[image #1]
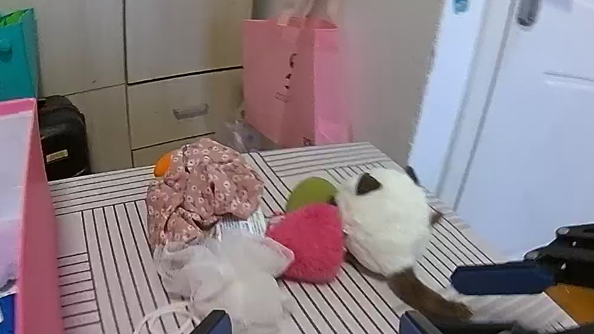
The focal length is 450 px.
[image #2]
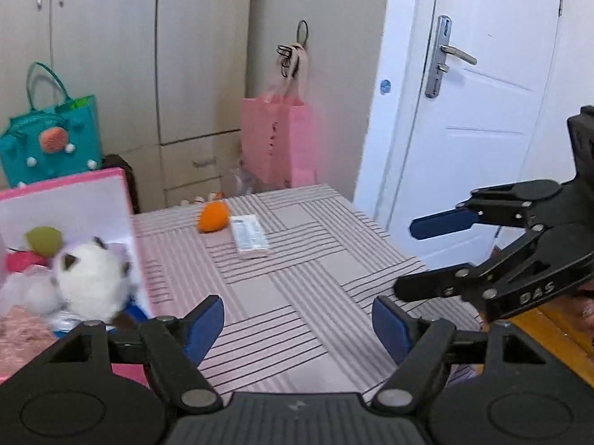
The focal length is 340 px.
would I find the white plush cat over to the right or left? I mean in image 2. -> left
